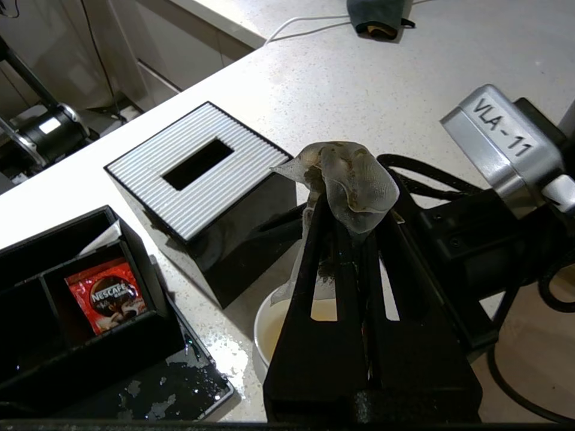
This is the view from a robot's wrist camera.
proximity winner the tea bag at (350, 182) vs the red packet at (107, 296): tea bag
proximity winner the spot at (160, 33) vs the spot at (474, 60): spot at (474, 60)
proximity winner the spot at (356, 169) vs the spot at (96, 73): spot at (356, 169)
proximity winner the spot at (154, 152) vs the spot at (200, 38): spot at (154, 152)
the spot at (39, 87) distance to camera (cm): 121.9
